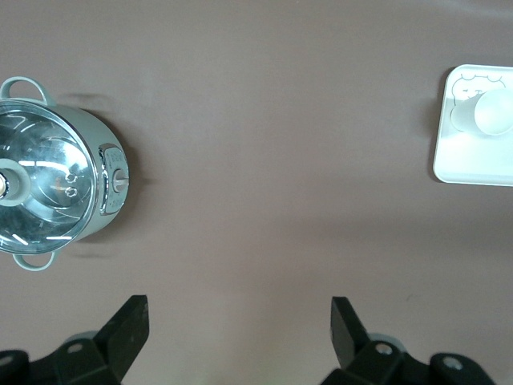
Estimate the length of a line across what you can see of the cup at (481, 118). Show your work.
Real size ≈ 6.4 cm
Opposite edges: (481, 94), (481, 133)
Apparent size = 133 - 94 = 39 px
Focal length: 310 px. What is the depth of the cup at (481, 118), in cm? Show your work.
Distance from the camera = focal length × real size / apparent size = 310 × 6.4 / 39 = 50.9 cm
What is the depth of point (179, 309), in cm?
66.3
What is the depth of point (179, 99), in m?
0.591
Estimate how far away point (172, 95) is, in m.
0.590
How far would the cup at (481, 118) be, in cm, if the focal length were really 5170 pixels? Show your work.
Distance from the camera = focal length × real size / apparent size = 5170 × 6.4 / 39 = 848.4 cm
